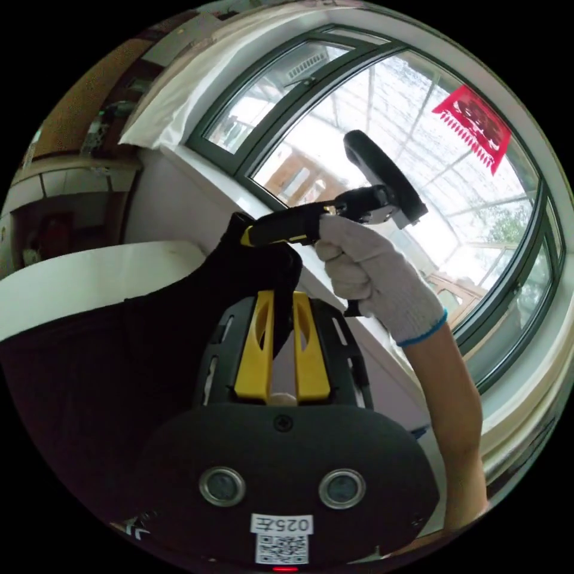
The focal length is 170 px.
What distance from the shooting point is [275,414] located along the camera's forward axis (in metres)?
0.047

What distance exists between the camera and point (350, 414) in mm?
46

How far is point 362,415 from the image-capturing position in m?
0.045

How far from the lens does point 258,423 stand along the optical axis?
0.146 ft
